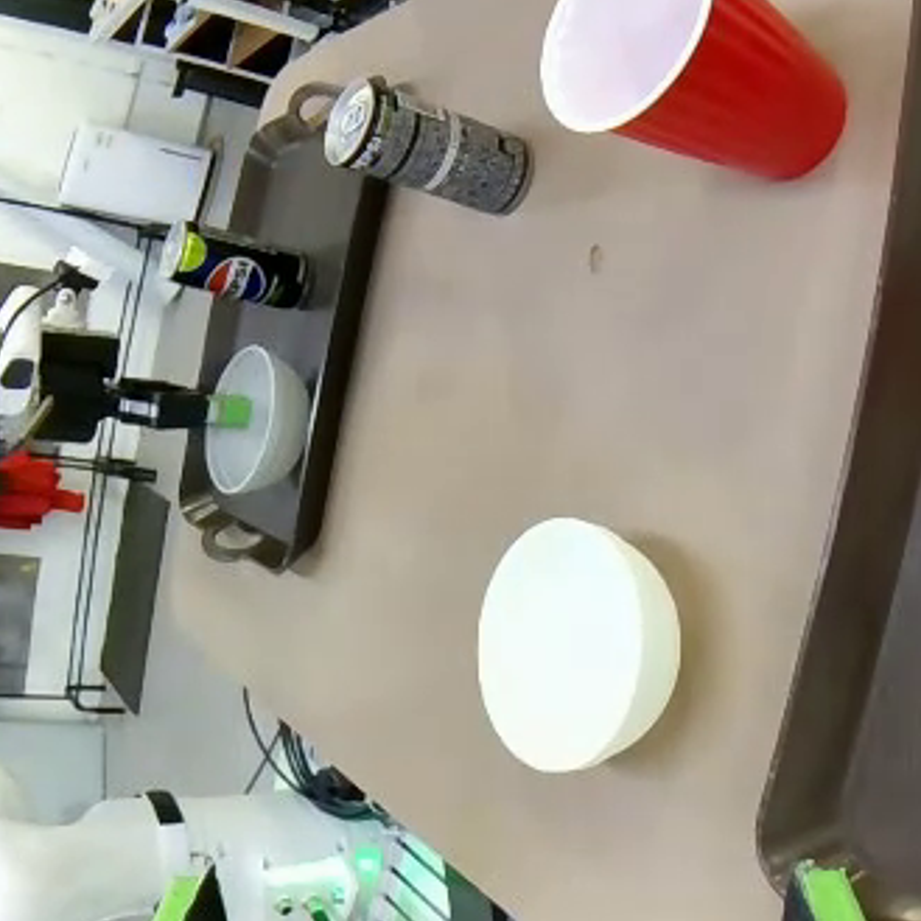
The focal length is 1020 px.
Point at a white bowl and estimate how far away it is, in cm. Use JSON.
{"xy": [580, 614], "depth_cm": 45.4}
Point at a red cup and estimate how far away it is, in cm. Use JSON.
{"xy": [698, 82], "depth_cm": 32.8}
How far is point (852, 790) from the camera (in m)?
0.37
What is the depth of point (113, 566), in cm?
403.4
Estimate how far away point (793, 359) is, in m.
0.41
